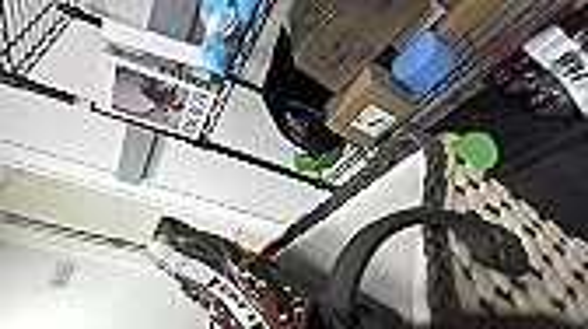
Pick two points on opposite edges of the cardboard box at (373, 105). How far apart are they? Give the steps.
Actual span ~ 17.3 cm
Edges: (341, 134), (396, 85)
Span in pixels = sqrt((396 - 341)**2 + (134 - 85)**2) = 74 px
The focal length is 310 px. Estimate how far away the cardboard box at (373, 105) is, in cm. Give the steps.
Depth = focal length * actual span / span in pixels = 310 * 17.3 / 74 = 72.5 cm
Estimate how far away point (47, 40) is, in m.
0.863
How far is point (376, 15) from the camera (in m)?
0.634
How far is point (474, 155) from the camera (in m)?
0.872
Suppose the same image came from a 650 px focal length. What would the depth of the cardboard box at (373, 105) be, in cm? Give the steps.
Depth = focal length * actual span / span in pixels = 650 * 17.3 / 74 = 152.0 cm
